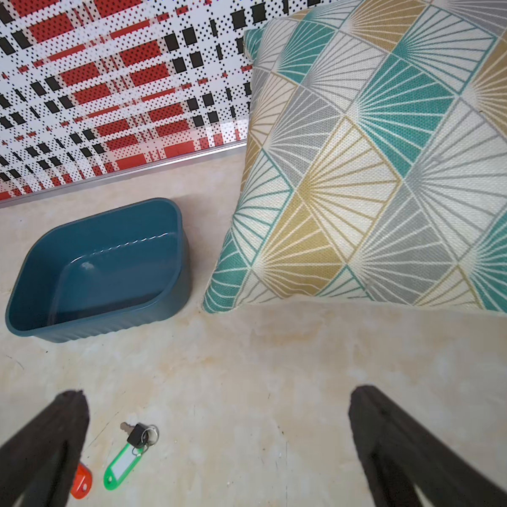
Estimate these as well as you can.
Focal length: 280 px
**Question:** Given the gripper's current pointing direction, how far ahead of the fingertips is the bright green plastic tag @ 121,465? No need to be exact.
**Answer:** The bright green plastic tag @ 121,465 is 0.11 m ahead.

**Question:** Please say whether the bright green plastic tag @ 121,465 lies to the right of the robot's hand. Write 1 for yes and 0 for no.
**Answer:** 0

